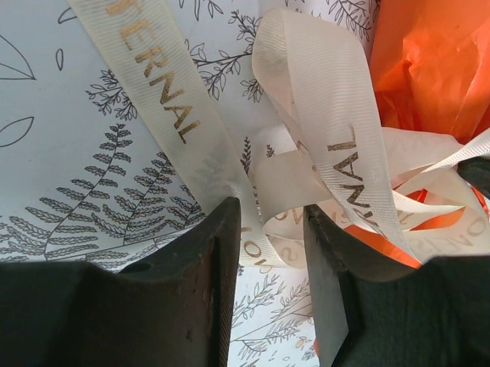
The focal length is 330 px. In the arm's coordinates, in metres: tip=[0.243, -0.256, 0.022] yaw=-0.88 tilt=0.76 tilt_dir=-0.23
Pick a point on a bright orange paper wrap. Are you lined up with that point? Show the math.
Bright orange paper wrap: pixel (456, 62)
Going straight down, the gripper lands at: (270, 206)
Offset right in the image ≈ 0.063 m
Offset up in the image ≈ 0.061 m
Image right, in the arm's axes = (cos(yaw), sin(yaw)) = (cos(-0.88), sin(-0.88)) = (0.637, -0.771)
Image up, in the arm's axes = (-sin(yaw), cos(yaw)) = (0.771, 0.637)
Move = offset right × image right + offset up × image up = 0.063 × (0.637, -0.771) + 0.061 × (0.771, 0.637) = (0.087, -0.010) m
Goal = tip + move = (0.243, -0.256) + (0.087, -0.010) = (0.330, -0.266) m
Distance to move = √(0.087² + (-0.010)²) = 0.088 m
Lined up (within 0.02 m)? 0.088 ≥ 0.02, so no
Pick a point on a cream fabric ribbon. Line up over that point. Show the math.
Cream fabric ribbon: pixel (309, 63)
Going straight down, the gripper lands at: (270, 206)
Offset right in the image ≈ 0.002 m
Offset up in the image ≈ 0.064 m
Image right, in the arm's axes = (cos(yaw), sin(yaw)) = (cos(-0.88), sin(-0.88)) = (0.637, -0.771)
Image up, in the arm's axes = (-sin(yaw), cos(yaw)) = (0.771, 0.637)
Move = offset right × image right + offset up × image up = 0.002 × (0.637, -0.771) + 0.064 × (0.771, 0.637) = (0.051, 0.039) m
Goal = tip + move = (0.243, -0.256) + (0.051, 0.039) = (0.294, -0.217) m
Distance to move = √(0.051² + 0.039²) = 0.064 m
Lined up before moving (within 0.02 m)? 0.064 ≥ 0.02, so no
